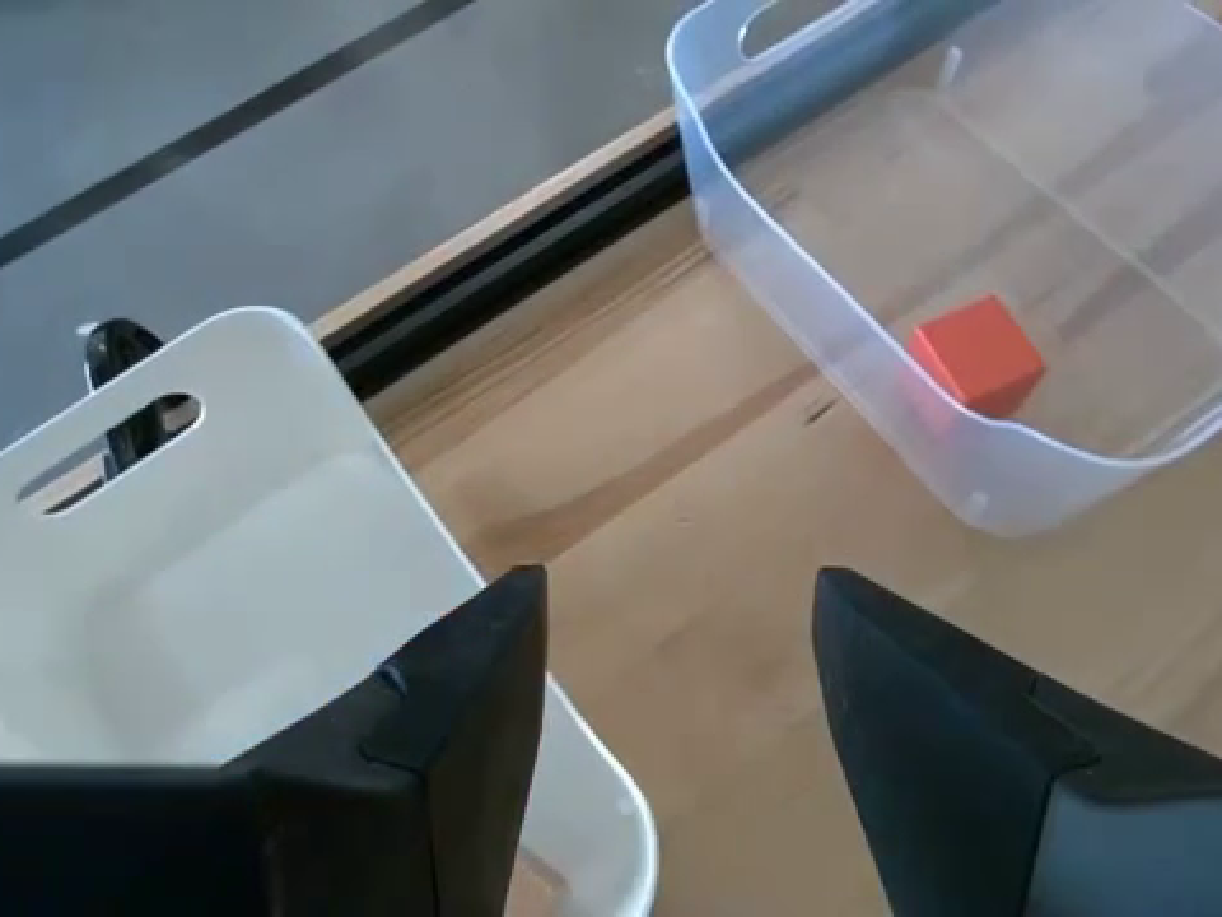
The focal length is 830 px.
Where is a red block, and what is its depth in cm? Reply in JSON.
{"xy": [973, 347], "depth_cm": 26.1}
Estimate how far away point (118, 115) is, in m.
1.610
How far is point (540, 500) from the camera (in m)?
0.290
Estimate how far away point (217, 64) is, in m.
1.643
